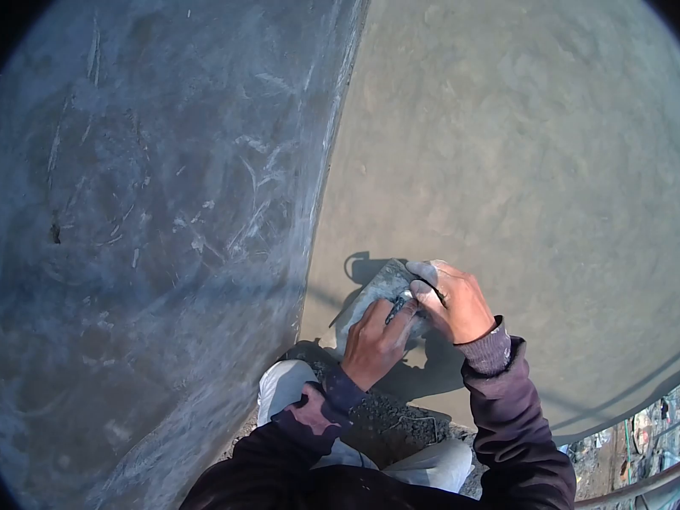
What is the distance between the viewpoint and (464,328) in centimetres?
24.6

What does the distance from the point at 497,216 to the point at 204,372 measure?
1.618ft

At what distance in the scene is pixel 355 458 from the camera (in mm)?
457

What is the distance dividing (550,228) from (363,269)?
348 mm

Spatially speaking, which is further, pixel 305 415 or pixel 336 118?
pixel 336 118

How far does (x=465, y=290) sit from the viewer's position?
25.0cm

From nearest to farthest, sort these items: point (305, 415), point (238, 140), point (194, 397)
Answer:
point (238, 140) → point (305, 415) → point (194, 397)

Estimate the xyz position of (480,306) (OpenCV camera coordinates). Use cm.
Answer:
(15.3, 5.4, 25.1)

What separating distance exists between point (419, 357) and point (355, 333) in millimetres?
373

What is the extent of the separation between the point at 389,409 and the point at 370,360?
66.1 centimetres

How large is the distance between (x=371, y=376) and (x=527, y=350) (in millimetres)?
372

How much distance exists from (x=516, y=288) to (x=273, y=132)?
1.401ft

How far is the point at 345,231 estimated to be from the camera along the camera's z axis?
47.7cm

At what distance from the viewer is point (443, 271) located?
0.911ft

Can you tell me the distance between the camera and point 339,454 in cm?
44.4

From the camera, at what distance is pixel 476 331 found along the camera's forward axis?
0.242 metres

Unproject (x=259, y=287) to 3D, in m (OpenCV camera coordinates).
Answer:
(-0.126, 0.049, 0.393)

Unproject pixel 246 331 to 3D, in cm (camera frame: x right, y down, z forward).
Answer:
(-16.3, 13.0, 42.1)

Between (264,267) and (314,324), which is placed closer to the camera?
(264,267)

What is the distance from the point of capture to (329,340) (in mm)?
497

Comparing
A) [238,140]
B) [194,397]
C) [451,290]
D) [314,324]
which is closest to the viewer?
[238,140]

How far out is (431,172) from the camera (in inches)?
13.42

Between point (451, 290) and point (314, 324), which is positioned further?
point (314, 324)
